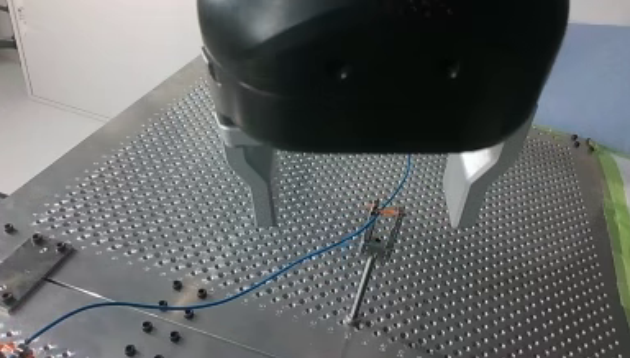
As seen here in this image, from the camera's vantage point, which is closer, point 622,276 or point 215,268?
point 215,268

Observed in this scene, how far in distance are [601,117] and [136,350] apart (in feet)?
3.548

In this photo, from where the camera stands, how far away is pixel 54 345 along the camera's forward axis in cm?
48.1

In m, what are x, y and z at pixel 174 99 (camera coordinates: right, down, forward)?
(-0.246, -0.139, 0.887)

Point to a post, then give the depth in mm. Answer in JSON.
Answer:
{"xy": [368, 253], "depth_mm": 490}

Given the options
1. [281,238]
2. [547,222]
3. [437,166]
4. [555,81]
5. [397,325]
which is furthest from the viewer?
[555,81]

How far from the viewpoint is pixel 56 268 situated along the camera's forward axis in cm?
55.3

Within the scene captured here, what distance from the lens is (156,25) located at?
1.686m

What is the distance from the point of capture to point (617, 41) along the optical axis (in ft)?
4.163

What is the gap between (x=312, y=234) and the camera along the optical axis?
662mm

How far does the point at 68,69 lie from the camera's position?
1.903 meters

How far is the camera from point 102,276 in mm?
554

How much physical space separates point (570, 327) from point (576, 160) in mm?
441

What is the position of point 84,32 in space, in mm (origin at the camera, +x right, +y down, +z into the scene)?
(-805, -513, 1786)

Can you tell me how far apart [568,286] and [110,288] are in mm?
568

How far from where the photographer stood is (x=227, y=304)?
1.803 feet

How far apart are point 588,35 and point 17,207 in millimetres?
1377

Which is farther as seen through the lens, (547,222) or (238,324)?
(547,222)
